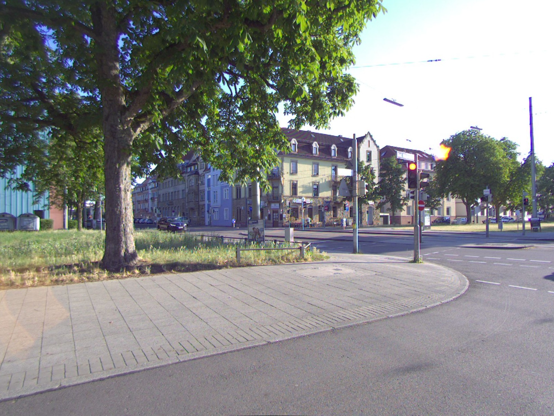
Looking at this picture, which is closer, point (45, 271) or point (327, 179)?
point (45, 271)

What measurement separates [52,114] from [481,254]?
15.0 metres

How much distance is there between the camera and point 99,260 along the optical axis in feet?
25.2

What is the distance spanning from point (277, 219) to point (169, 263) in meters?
47.7

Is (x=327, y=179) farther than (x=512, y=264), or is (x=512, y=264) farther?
(x=327, y=179)

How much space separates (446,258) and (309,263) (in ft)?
18.6

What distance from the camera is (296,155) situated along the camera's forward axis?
5739 cm

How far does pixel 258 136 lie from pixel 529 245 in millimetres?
12666

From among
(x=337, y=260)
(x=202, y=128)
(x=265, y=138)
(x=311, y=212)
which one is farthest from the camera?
(x=311, y=212)

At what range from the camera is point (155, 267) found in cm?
768

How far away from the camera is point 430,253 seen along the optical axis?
1337 cm

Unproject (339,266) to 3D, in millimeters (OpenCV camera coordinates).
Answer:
(1618, 1451, 8874)

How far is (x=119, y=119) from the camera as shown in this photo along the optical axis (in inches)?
299

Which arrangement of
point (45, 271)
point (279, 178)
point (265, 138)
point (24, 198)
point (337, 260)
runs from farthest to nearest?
point (279, 178) → point (24, 198) → point (265, 138) → point (337, 260) → point (45, 271)

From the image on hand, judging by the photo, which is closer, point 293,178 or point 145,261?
point 145,261

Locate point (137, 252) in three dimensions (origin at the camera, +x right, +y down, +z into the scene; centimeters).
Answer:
(-406, 123, 987)

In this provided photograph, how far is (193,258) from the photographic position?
28.0 ft

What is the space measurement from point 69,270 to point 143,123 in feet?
11.7

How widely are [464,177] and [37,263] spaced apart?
6214cm

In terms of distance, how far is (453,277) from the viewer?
25.9 ft

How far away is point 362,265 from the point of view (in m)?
8.90

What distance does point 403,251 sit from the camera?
556 inches

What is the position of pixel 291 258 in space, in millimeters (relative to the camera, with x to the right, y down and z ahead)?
(416, 1373, 9728)
